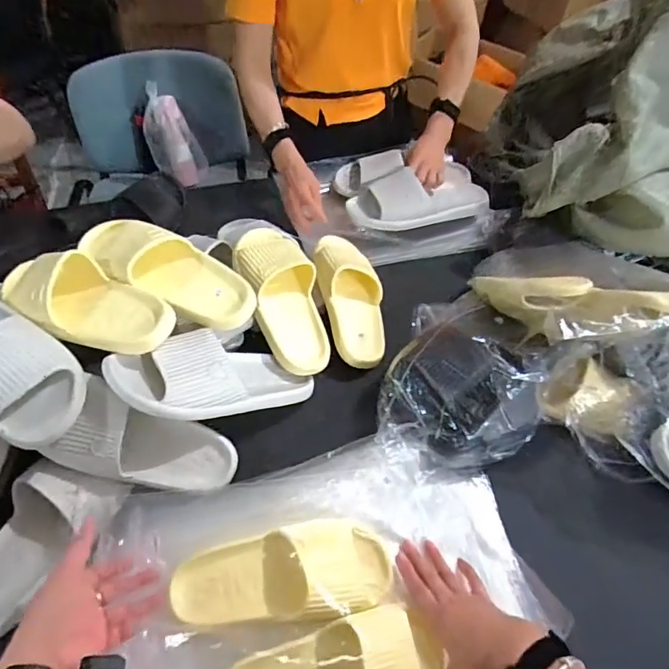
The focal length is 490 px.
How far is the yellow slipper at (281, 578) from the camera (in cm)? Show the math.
Opposite edges: (169, 589), (392, 561)
Real size parallel to the image plane ≈ 24.9 cm
Size in pixels = √((392 - 169)² + (589 - 561)²) = 225 px
Distance = focal length · real size / size in pixels = 490 · 24.9 / 225 = 54.2 cm
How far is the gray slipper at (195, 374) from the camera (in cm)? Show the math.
Opposite edges: (132, 407), (312, 378)
Real size parallel to the image plane ≈ 24.0 cm
Size in pixels = √((312 - 132)² + (407 - 378)²) = 182 px
Distance = focal length · real size / size in pixels = 490 · 24.0 / 182 = 64.6 cm
